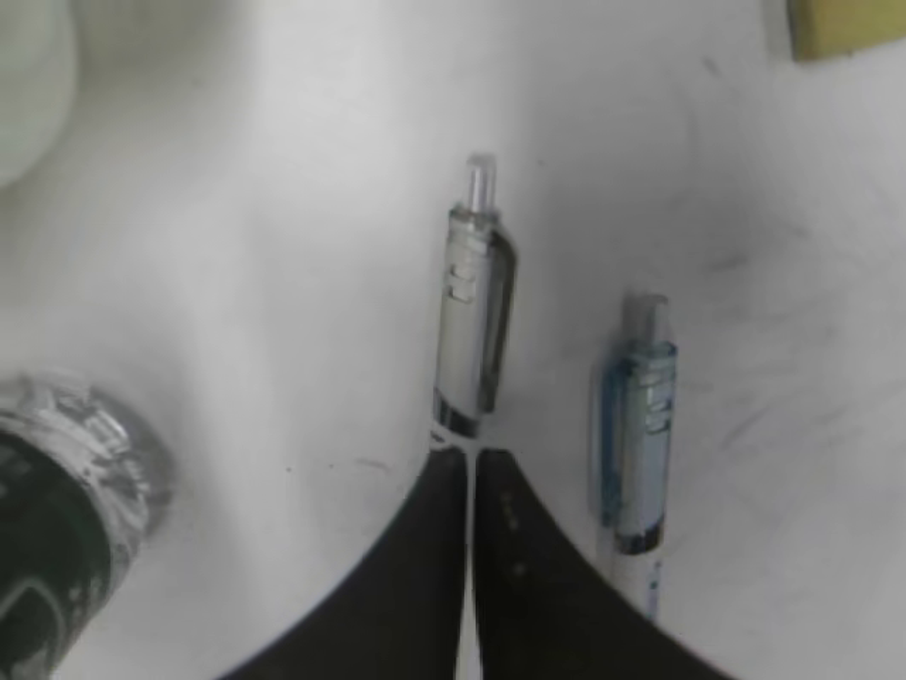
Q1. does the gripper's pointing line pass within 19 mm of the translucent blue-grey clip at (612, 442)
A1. nope

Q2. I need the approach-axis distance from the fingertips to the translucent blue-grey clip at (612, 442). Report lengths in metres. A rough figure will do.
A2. 0.04 m

